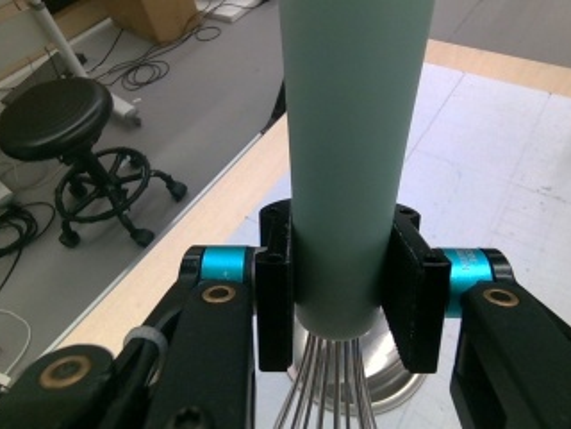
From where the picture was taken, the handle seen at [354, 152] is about 7.1 cm away.
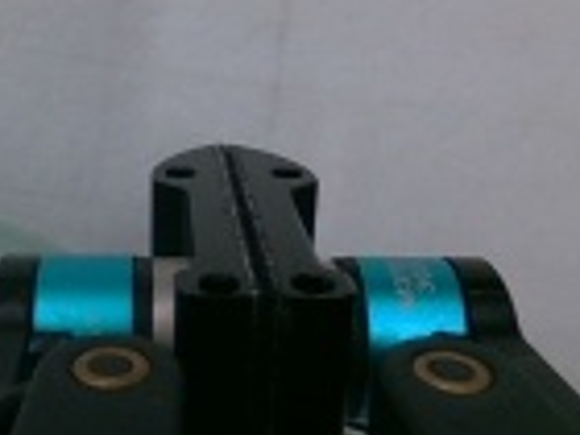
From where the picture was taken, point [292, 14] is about 12.8 cm away.
